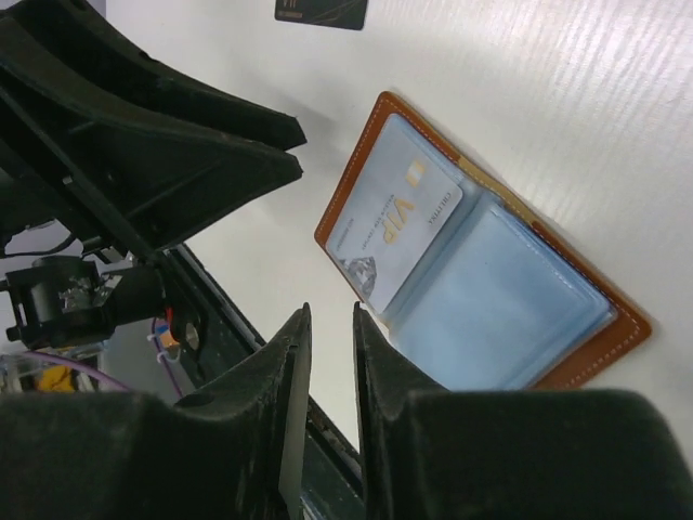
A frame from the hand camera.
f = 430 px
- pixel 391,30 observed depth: 21 centimetres
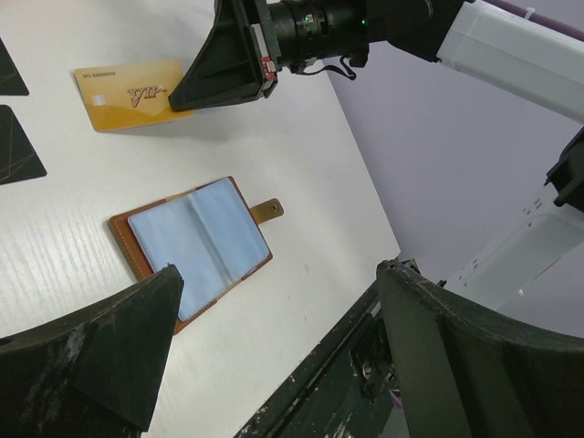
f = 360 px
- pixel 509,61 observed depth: 31 centimetres
